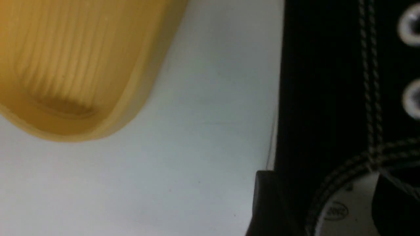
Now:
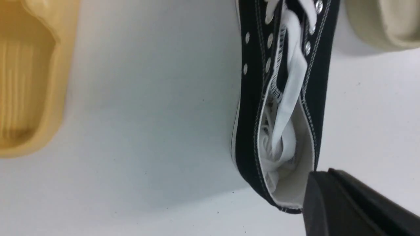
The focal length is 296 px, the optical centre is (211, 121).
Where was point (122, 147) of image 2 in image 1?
[219, 169]
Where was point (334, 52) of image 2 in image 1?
out of view
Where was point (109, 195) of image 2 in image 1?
[178, 223]
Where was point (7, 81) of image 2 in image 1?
[87, 21]
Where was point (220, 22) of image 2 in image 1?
out of view
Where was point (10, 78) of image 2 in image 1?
[93, 18]
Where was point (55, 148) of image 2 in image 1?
[127, 138]
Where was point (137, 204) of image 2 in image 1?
out of view
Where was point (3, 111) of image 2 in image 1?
[70, 66]
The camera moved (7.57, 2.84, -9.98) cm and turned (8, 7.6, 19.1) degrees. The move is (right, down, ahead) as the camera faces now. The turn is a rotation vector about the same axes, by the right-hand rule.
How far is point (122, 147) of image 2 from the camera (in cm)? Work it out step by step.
Same point in image 1: (219, 169)
Lens distortion: small
Without the rotation = (219, 169) rotated by (-8, -7.6, -19.1) degrees = (203, 213)
Disparity in x = 203 - 122 = 81 px
Pixels from centre = 203 - 211 = -8 px
Depth = (focal length * move right - pixels from centre * move ahead) / disparity = (296 * 7.57 - (-8) * (-9.98)) / 81 = (2240.72 - 79.84) / 81 = 2160.88 / 81 = 26.7 cm
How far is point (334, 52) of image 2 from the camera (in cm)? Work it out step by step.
Same point in image 1: out of view, so can't triangulate
Depth: about 28.1 cm
